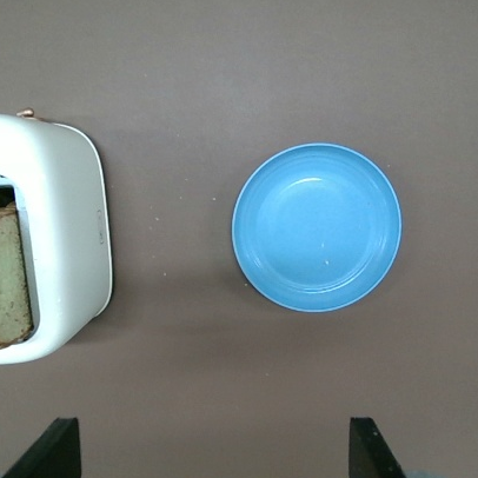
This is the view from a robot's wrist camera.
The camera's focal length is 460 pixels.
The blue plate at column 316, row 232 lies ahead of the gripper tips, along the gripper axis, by 39.3 centimetres.
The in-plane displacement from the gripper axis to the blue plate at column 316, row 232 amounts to 9.5 centimetres right and 5.5 centimetres up.
